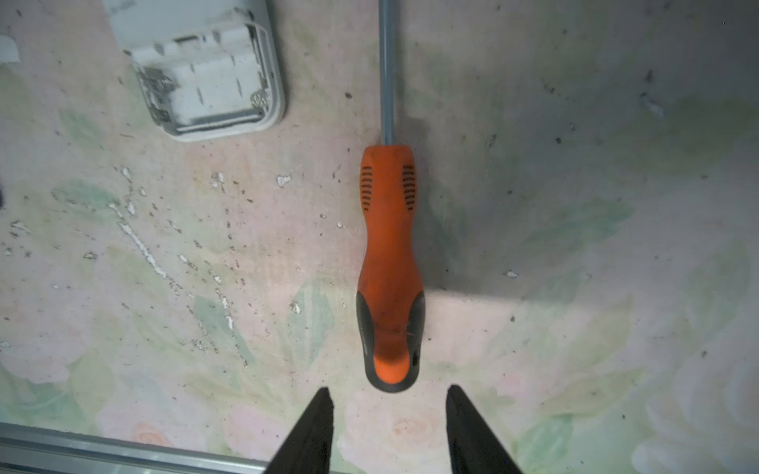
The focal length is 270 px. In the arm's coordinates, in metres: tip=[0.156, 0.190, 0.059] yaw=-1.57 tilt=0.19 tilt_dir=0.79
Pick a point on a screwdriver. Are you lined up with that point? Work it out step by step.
Screwdriver: at (391, 292)
Where the gripper would land: (388, 367)
Error right in the image: about 0.000 m
Error up in the image: about 0.029 m
Image right, in the arm's axes = (cos(yaw), sin(yaw)) = (cos(-1.57), sin(-1.57)) = (0.001, -1.000)
Image up, in the arm's axes = (-sin(yaw), cos(yaw)) = (1.000, 0.001)
Move = error right * image right + error up * image up = 0.000 * (0.001, -1.000) + 0.029 * (1.000, 0.001) = (0.029, 0.000) m
Goal = tip + move = (0.156, 0.190) + (0.029, 0.000) = (0.185, 0.190) m
Length of the move = sqrt(0.029^2 + 0.000^2) = 0.029 m
Lined up (within 0.02 m)? 0.029 >= 0.02, so no
